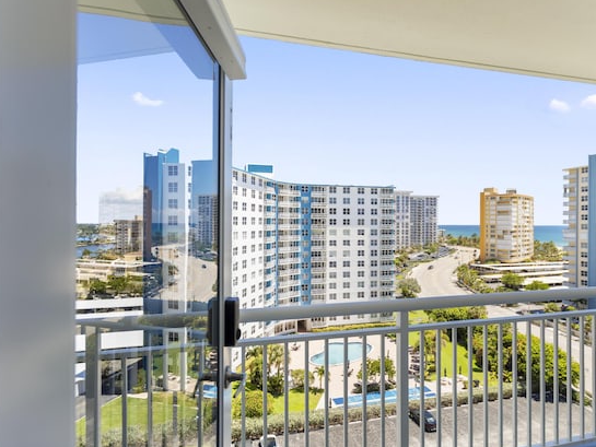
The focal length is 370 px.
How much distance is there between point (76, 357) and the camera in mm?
386

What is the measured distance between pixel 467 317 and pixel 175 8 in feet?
8.90

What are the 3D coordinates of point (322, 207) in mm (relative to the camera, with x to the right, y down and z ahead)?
(241, -161, 3614)

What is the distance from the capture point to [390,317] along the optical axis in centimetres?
222

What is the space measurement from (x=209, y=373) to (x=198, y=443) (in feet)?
0.60

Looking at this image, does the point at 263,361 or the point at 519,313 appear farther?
the point at 519,313

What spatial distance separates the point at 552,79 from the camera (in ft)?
9.29

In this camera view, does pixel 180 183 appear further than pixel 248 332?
No

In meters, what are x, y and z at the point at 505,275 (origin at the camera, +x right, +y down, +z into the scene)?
(2.00, 0.51, 3.42)

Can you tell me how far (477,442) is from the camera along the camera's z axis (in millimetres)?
2342

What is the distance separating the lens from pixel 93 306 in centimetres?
53

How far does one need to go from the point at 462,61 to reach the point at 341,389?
242cm

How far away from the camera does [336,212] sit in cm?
356

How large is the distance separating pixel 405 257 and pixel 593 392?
5.60 feet

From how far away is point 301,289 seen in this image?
9.48 feet

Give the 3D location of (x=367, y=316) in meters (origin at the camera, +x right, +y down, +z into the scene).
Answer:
(0.39, 0.52, 2.02)

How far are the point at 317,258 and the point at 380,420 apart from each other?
1487 millimetres

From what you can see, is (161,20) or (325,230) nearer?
(161,20)

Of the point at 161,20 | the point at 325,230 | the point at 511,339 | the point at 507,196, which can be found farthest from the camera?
the point at 507,196

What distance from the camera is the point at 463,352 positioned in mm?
2229

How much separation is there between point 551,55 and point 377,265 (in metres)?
2.10

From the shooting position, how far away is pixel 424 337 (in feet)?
6.84

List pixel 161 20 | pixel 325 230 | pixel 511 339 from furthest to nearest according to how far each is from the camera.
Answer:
pixel 325 230 > pixel 511 339 > pixel 161 20
